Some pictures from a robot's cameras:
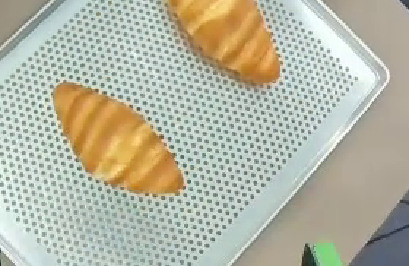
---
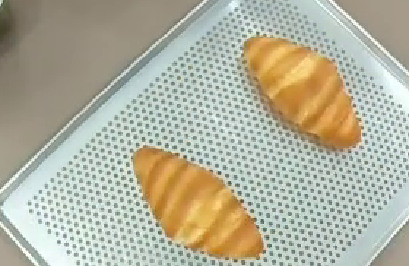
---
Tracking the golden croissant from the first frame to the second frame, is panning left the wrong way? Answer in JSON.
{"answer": "yes"}
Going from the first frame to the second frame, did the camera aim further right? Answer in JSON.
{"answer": "no"}
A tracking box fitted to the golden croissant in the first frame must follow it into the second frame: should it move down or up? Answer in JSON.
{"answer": "down"}
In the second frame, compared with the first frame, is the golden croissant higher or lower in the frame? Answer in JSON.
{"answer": "lower"}
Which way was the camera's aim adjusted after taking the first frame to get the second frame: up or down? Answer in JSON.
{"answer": "up"}
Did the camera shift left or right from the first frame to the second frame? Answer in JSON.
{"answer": "left"}
